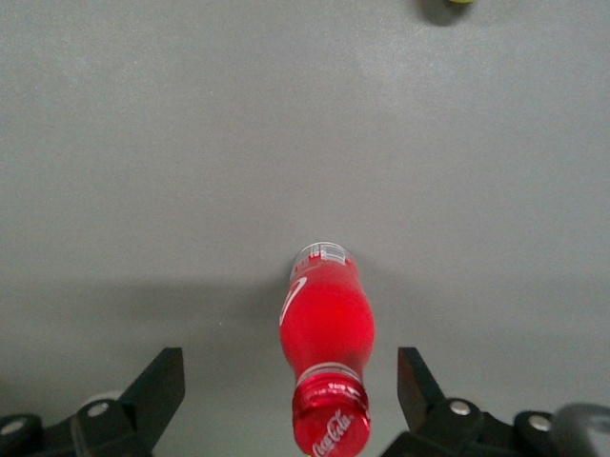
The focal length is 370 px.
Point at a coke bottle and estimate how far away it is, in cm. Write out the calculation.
Position in the image: (327, 327)
Edges: (283, 349), (371, 349)
Span in the image = 371 − 283 = 88 px
Physical span ≈ 4.3 cm
Depth = focal length × physical span / span in the image = 370 × 4.3 / 88 = 18.1 cm
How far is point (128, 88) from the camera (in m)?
0.28
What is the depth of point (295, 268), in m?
0.26
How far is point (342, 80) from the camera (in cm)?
27.8
